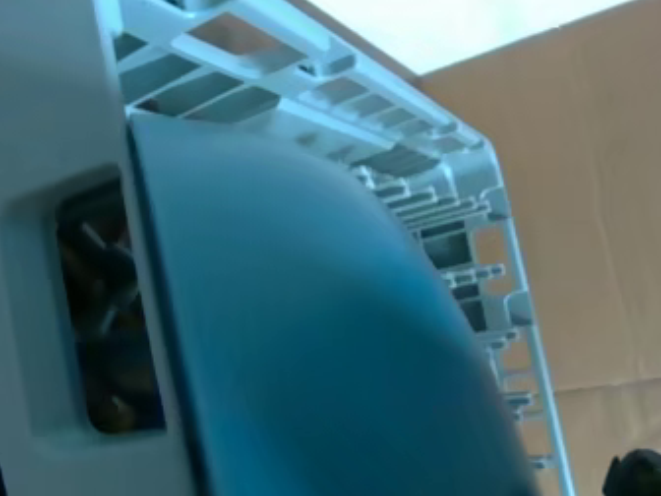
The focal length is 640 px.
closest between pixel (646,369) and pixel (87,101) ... Pixel (87,101).
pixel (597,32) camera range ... 71.3 cm.
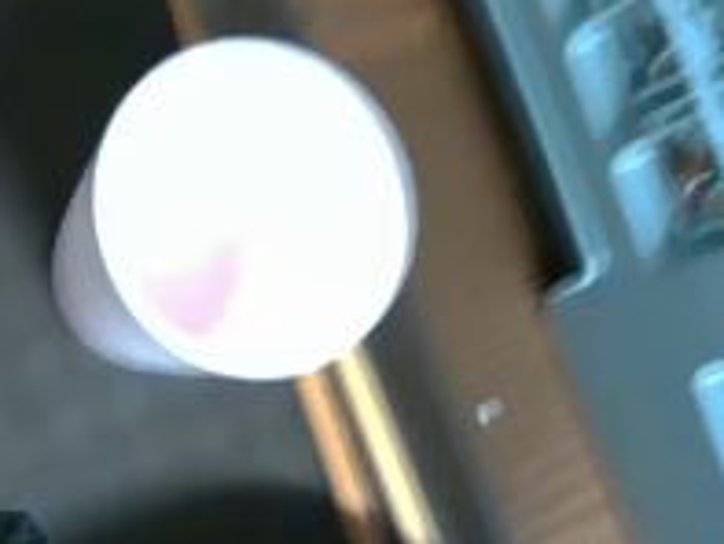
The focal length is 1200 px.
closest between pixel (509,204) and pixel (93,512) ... Pixel (93,512).
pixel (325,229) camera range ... 28.9 cm.
